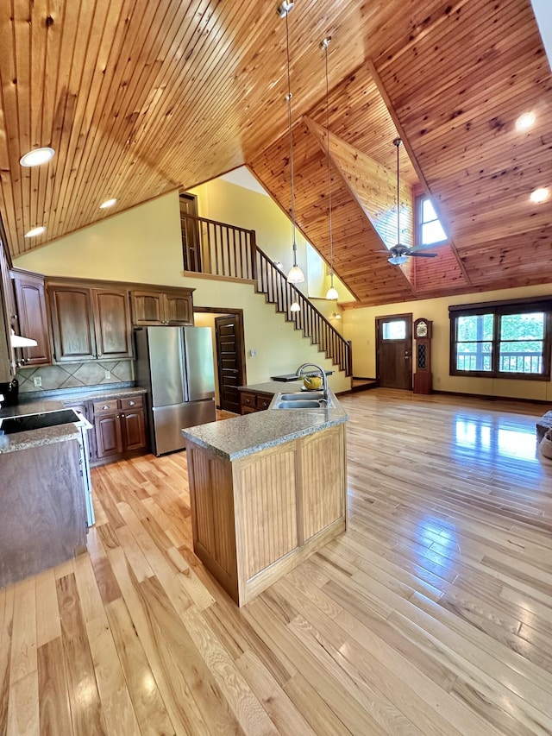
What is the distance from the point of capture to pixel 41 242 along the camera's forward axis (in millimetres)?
3627

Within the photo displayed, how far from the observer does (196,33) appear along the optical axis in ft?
5.37

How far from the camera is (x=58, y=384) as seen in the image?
4.02 m

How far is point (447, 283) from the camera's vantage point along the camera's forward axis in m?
7.16

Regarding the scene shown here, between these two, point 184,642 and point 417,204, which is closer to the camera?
point 184,642

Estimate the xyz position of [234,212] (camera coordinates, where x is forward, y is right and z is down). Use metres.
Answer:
(7.45, -1.02, -3.80)

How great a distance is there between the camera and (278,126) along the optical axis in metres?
4.23

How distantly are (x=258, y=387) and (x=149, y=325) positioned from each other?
75.1 inches

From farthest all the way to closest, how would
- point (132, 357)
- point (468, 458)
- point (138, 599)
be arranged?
point (132, 357) → point (468, 458) → point (138, 599)

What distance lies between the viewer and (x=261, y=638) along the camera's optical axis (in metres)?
1.55

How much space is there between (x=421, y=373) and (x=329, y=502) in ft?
21.6

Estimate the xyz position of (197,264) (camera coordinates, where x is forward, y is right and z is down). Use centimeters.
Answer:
(618, -159, -210)

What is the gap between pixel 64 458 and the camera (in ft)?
7.26

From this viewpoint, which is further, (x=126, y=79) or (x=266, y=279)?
(x=266, y=279)

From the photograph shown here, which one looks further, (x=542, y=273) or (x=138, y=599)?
(x=542, y=273)

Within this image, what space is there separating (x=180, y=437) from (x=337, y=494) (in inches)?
110

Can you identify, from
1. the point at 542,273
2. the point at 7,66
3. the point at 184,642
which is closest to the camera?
the point at 7,66

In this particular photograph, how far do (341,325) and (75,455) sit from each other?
28.3ft

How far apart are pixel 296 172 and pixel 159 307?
3.85 metres

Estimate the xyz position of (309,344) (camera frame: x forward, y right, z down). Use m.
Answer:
(7.16, 0.78, -0.55)

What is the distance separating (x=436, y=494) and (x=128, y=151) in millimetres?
3955

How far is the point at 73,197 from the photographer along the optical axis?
2650 mm

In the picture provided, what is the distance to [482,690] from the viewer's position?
1.28 meters
